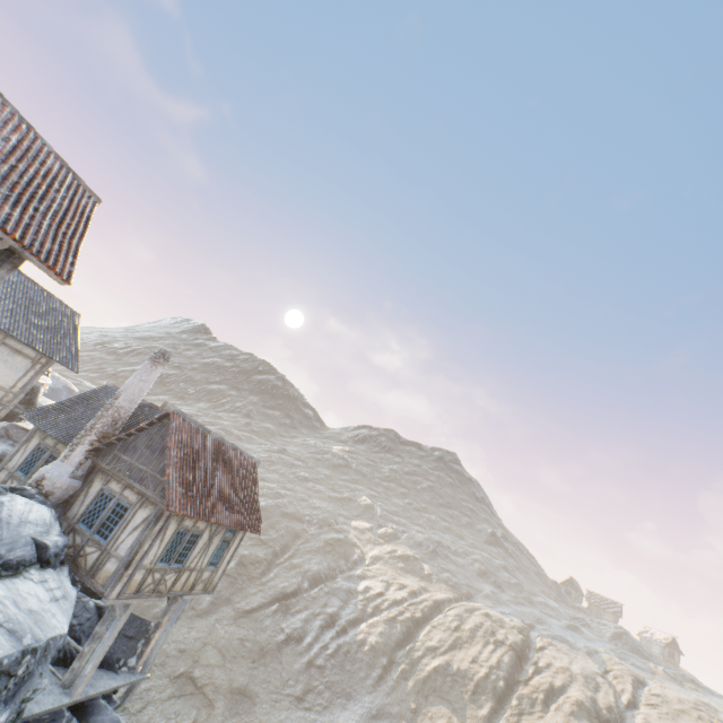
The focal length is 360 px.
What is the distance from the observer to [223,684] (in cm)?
2545

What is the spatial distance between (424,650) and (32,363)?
128 feet

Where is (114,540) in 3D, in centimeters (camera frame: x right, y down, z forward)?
(-841, 610, 1232)

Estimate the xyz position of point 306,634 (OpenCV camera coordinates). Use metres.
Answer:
(-4.90, 24.41, 32.34)

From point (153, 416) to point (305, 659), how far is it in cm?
2588

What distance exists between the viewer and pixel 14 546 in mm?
10156

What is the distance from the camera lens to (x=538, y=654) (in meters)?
37.5

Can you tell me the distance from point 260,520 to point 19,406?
15.6 meters

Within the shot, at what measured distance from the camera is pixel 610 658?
43.0 meters

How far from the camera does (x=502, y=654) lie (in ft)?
117

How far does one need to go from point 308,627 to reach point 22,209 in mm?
37394

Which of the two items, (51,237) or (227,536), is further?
(227,536)

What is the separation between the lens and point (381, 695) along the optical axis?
28953 mm

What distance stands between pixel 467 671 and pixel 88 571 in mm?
35296

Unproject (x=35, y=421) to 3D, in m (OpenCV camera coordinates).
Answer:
(-14.33, 2.66, 15.90)

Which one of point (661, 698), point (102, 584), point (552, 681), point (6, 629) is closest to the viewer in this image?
point (6, 629)

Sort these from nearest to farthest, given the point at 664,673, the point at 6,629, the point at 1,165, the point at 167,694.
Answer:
the point at 6,629
the point at 1,165
the point at 167,694
the point at 664,673

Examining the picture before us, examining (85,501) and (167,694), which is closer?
(85,501)

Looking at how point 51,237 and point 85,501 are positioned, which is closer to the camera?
point 51,237

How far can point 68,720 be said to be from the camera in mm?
11406

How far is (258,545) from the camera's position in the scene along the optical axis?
141 feet

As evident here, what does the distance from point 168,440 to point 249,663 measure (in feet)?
82.3

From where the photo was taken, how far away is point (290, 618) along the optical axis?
33.4 m
